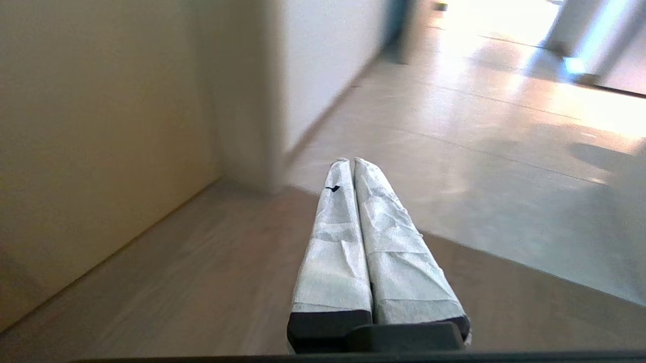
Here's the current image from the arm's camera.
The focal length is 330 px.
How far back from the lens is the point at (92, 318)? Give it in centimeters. Maybe 85.0 cm.
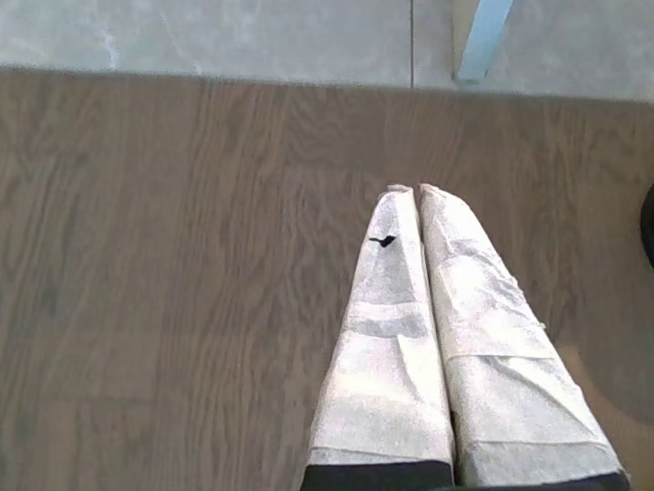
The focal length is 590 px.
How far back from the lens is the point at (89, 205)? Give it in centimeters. Maybe 76.5 cm.
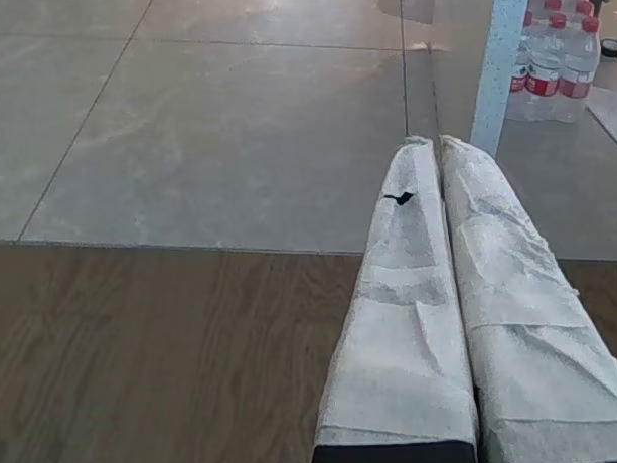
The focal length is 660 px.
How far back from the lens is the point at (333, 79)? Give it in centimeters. Maybe 134.6 cm.
